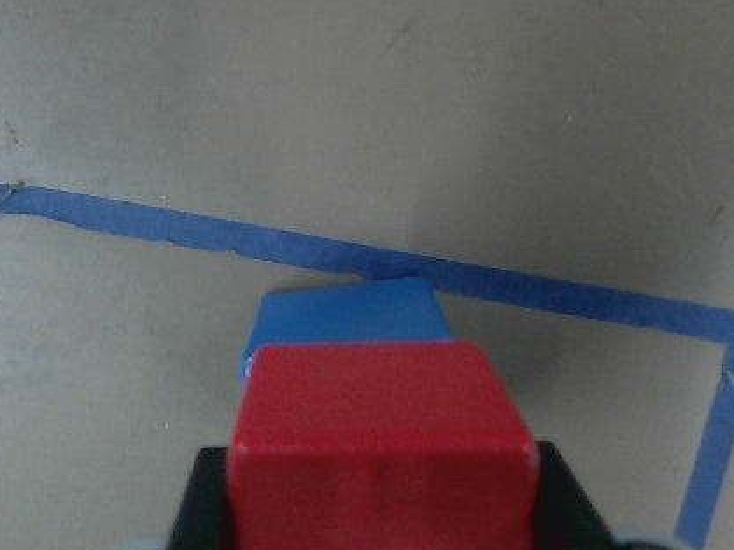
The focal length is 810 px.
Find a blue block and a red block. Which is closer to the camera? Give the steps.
Blue block: pixel (344, 316), depth: about 20.7 cm
Red block: pixel (381, 477), depth: about 12.4 cm
Depths: 12.4 < 20.7
Answer: red block
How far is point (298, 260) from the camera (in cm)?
23.1
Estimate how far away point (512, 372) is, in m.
0.236
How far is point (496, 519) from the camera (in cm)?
12.5
